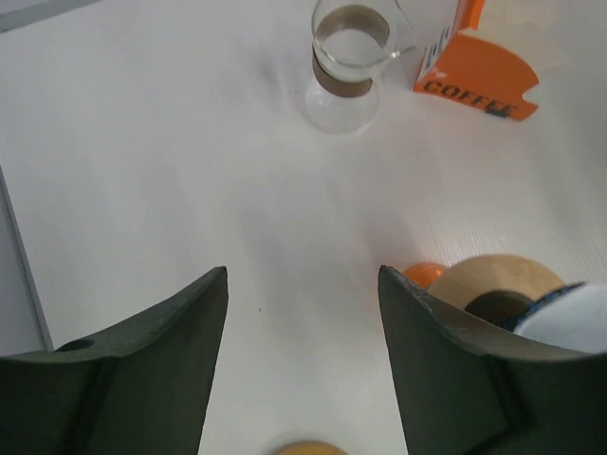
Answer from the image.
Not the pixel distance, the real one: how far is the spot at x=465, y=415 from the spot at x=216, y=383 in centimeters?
~36.3 centimeters
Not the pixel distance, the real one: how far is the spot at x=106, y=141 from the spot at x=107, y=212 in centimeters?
~8.0 centimeters
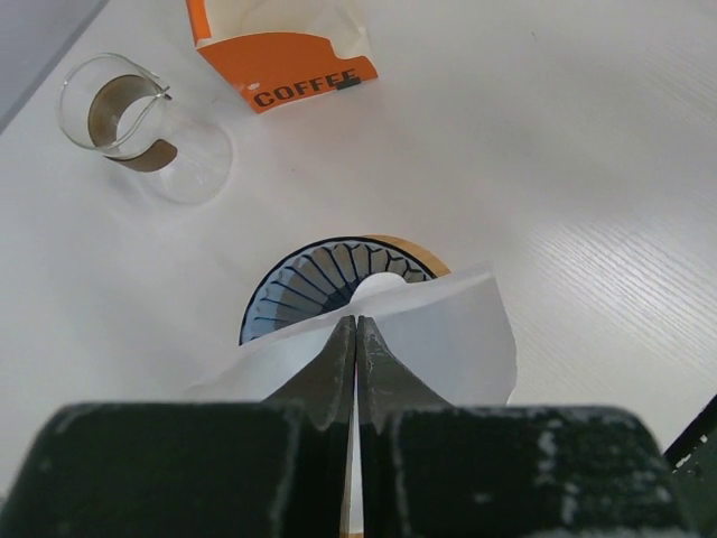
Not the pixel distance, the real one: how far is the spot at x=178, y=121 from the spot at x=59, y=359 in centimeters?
~27.2 centimeters
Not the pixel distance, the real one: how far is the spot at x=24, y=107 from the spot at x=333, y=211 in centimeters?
~37.2 centimeters
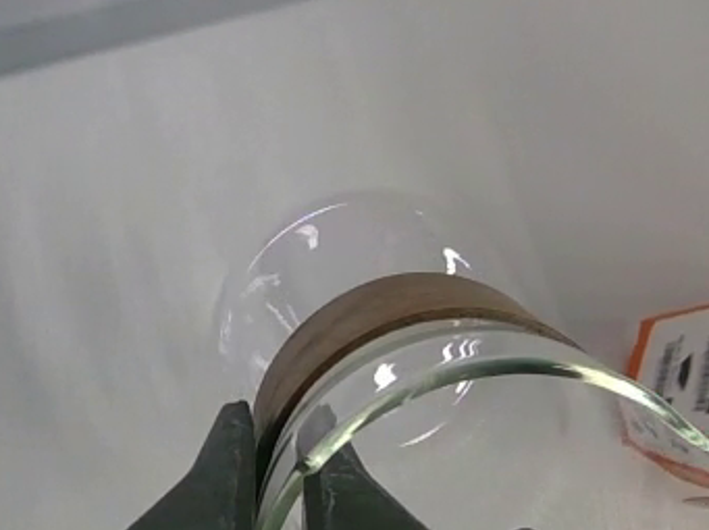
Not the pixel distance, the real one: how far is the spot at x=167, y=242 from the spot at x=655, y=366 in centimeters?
~20.3 centimeters
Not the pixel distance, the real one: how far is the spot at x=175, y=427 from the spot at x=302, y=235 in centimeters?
~9.6 centimeters
